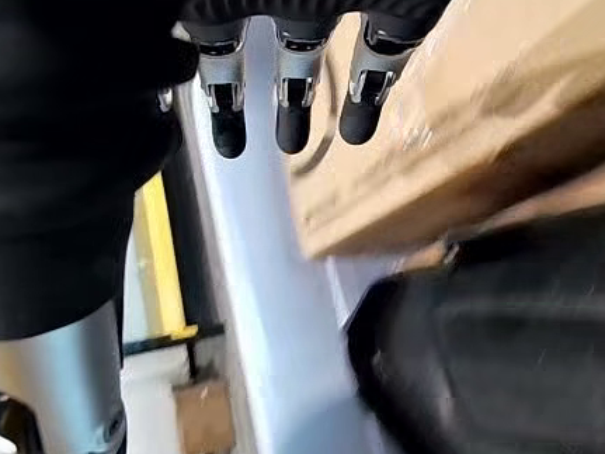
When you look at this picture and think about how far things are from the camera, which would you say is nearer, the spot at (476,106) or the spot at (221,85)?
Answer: the spot at (221,85)
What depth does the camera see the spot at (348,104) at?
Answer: 14.3 centimeters
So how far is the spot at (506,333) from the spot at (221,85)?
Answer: 18.2 centimeters
